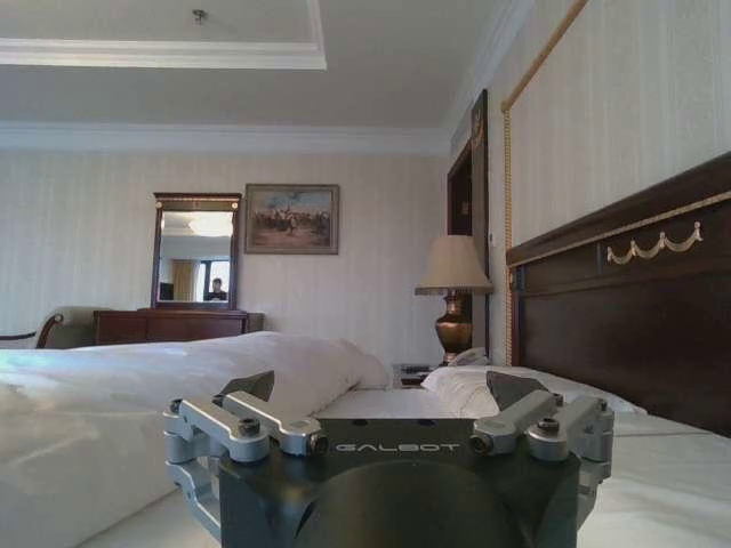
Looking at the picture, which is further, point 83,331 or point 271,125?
point 271,125

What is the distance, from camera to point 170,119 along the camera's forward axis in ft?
12.02

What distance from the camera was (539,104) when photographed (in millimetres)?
1865

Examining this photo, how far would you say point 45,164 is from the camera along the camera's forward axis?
3.83m

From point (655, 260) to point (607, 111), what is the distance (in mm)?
549

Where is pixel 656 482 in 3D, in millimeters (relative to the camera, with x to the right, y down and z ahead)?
(351, 245, 522)

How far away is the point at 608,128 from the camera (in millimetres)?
1329

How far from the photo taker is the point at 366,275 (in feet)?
12.29

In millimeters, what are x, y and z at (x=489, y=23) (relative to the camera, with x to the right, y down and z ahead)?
(712, -1384, 2427)

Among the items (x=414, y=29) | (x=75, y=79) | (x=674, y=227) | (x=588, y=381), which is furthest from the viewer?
(x=75, y=79)

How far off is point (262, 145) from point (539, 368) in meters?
3.01

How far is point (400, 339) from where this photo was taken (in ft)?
12.13

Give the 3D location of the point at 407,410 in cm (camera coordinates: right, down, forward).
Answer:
(15.1, 42.7, 141.3)

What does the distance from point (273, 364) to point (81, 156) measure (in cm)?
371.3

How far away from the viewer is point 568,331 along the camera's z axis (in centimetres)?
148.4

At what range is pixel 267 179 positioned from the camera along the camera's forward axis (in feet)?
12.52

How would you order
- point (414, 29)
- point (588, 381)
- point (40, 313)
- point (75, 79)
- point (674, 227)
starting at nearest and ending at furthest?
point (674, 227)
point (588, 381)
point (414, 29)
point (75, 79)
point (40, 313)

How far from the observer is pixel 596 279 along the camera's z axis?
4.281ft

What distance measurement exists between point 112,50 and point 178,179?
114.5cm

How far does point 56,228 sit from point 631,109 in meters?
4.20

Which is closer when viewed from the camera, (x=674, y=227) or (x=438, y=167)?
(x=674, y=227)

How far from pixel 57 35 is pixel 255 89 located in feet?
4.02

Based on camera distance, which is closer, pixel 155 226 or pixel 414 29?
pixel 414 29
